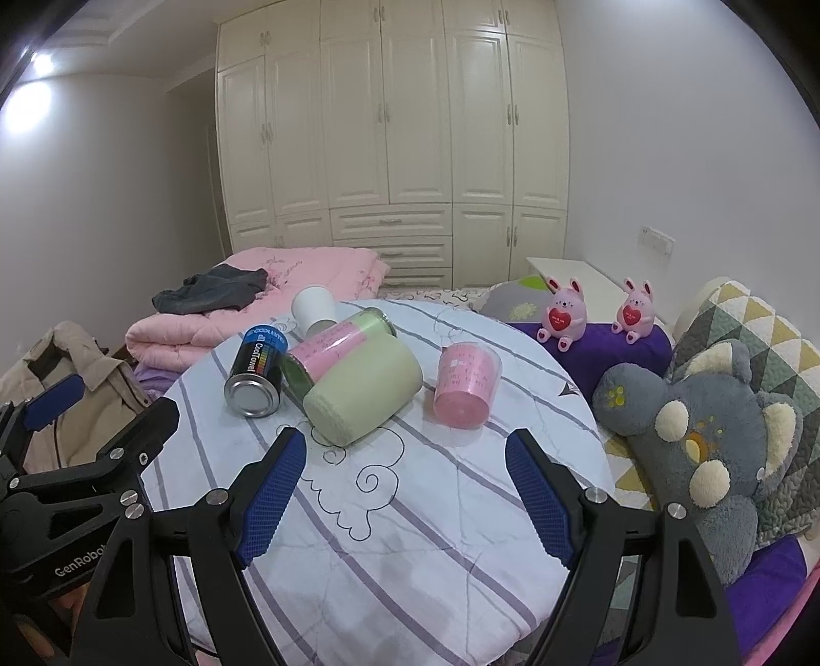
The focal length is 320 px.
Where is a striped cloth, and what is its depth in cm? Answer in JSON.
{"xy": [410, 538], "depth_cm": 20.7}
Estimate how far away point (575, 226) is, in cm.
170.1
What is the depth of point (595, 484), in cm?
23.1
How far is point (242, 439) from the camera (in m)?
0.297
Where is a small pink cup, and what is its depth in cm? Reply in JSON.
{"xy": [467, 384], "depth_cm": 28.4}
